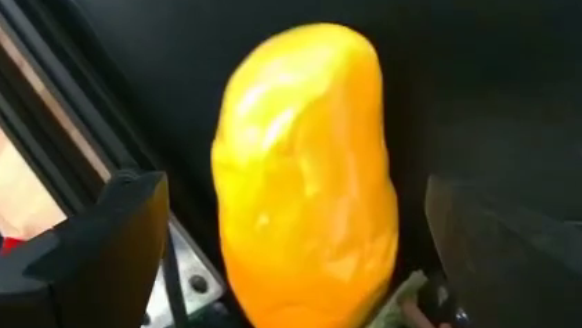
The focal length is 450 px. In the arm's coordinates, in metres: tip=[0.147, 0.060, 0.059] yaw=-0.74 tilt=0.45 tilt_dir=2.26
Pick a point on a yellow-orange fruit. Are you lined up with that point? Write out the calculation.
Yellow-orange fruit: pixel (306, 181)
Spot straight below the gripper: (330, 156)
Gap right in the picture ≈ -0.006 m
Gap up in the picture ≈ -0.008 m
Picture right, in the arm's axes = (cos(yaw), sin(yaw)) = (cos(-0.74), sin(-0.74)) = (0.738, -0.674)
Picture up, in the arm's axes = (-sin(yaw), cos(yaw)) = (0.674, 0.738)
Move = gap right × picture right + gap up × picture up = -0.006 × (0.738, -0.674) + (-0.008) × (0.674, 0.738) = (-0.010, -0.002) m
Target = tip + move = (0.147, 0.060) + (-0.010, -0.002) = (0.137, 0.058) m
Distance to move = √((-0.010)² + (-0.002)²) = 0.010 m
Lined up (within 0.02 m)? 0.010 < 0.02, so yes
